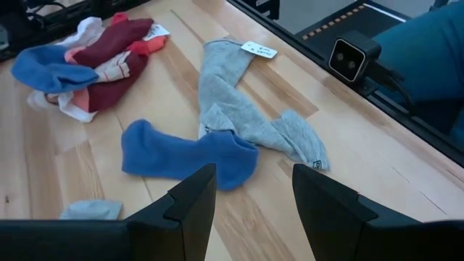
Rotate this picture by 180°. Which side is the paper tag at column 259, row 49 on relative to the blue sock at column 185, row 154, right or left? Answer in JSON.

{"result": "left"}

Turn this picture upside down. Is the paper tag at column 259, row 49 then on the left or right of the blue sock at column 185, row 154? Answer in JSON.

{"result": "left"}

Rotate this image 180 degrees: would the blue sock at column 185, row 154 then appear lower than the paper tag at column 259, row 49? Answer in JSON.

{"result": "no"}

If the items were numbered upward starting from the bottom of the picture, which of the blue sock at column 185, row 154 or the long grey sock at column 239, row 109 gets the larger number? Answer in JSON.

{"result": "the long grey sock"}

